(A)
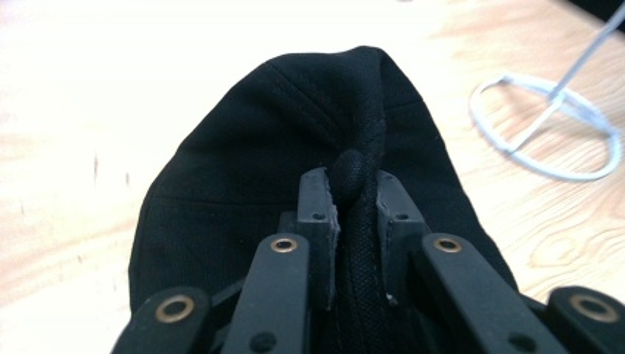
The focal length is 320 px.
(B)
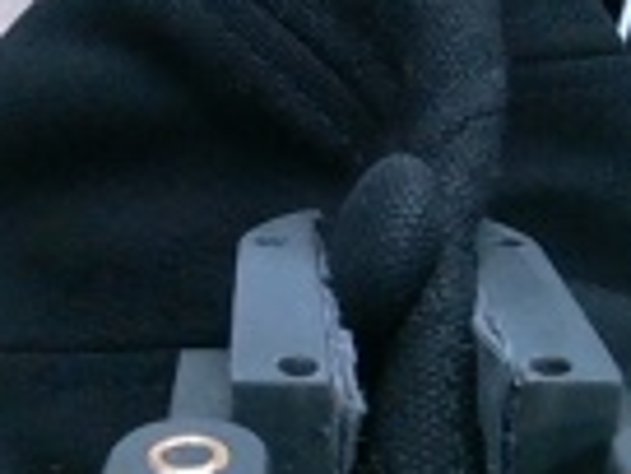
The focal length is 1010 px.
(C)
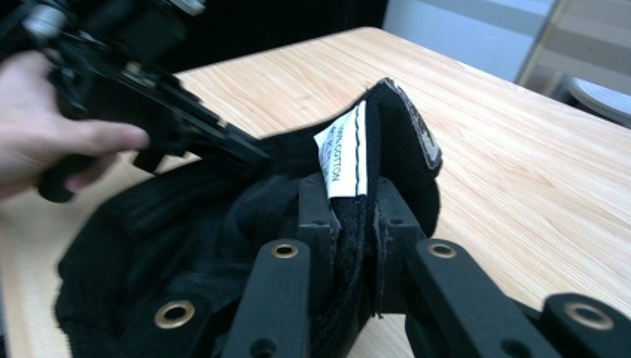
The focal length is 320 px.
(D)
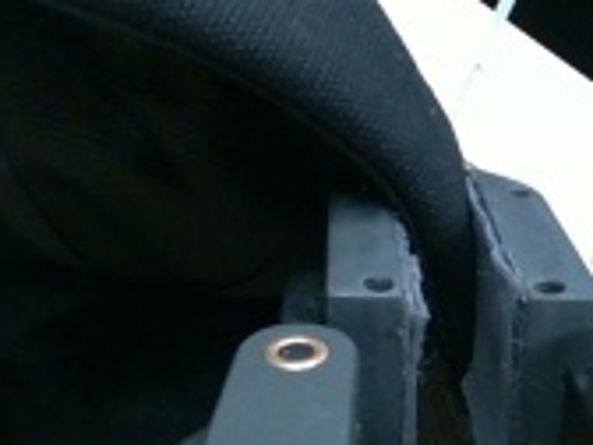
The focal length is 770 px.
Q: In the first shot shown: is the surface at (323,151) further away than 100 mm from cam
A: Yes.
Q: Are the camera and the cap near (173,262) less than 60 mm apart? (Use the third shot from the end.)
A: No.
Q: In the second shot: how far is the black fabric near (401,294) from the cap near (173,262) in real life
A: About 55 mm.
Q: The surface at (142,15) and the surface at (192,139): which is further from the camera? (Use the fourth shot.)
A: The surface at (192,139).
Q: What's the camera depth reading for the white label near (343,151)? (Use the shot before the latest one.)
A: About 98 mm.
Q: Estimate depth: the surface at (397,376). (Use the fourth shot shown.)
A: About 78 mm.
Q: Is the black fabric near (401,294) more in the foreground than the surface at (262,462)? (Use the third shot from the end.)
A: No.
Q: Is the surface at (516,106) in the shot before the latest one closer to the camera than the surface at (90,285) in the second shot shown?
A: No.
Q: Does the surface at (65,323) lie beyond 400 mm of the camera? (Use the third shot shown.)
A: No.
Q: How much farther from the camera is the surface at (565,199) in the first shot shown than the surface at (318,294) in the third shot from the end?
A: 153 mm.
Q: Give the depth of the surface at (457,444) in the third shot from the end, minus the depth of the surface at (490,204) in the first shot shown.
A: -152 mm.
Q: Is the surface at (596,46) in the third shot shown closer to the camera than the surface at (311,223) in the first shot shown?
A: No.
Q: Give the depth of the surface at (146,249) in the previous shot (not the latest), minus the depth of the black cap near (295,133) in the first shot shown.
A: 52 mm.
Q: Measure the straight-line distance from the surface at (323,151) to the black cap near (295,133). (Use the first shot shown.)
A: About 16 mm.
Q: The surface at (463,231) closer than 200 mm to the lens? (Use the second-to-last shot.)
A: No.
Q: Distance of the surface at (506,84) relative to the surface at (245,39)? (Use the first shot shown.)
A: About 288 mm.
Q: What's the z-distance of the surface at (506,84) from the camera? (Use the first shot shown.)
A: About 345 mm.
